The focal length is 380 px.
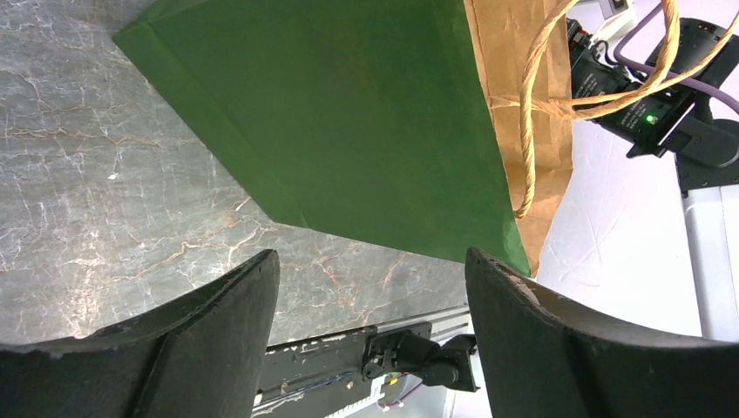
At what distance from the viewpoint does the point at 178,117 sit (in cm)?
31.2

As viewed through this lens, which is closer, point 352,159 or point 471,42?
point 471,42

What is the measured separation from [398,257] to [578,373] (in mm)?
552

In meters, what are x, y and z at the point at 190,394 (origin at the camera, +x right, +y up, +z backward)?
(-0.038, -0.038, -0.077)

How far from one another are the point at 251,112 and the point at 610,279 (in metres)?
0.762

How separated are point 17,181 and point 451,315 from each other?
745mm

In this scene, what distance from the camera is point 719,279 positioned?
378 millimetres

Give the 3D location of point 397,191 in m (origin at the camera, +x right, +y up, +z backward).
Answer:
(0.013, 0.011, -0.222)

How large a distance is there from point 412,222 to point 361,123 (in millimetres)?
79

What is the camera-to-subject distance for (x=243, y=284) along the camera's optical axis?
108mm

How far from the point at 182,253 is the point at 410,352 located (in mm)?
408

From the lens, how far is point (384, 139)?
191 mm

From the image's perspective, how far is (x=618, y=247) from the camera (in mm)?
737

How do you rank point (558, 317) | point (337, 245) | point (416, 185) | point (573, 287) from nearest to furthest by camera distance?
point (558, 317), point (416, 185), point (337, 245), point (573, 287)

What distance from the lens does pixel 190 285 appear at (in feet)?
1.122

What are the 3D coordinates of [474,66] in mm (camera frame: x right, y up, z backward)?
(35, 51, -132)

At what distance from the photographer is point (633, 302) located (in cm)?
71.3

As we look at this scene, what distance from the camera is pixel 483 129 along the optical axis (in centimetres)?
15.1

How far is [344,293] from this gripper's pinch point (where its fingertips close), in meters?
0.384

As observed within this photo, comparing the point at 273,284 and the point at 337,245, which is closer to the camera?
the point at 273,284

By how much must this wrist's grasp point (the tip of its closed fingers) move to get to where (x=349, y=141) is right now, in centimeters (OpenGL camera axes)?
(-1.2, 5.7, -6.0)

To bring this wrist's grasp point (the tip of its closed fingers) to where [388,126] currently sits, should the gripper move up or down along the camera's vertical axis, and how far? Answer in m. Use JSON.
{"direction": "up", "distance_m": 0.059}

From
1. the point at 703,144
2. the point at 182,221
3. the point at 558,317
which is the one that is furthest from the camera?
the point at 703,144

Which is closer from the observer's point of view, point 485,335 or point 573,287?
point 485,335

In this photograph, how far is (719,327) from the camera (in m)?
0.384

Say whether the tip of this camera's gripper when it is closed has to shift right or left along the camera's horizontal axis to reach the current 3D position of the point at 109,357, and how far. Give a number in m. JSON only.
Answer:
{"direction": "left", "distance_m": 0.037}
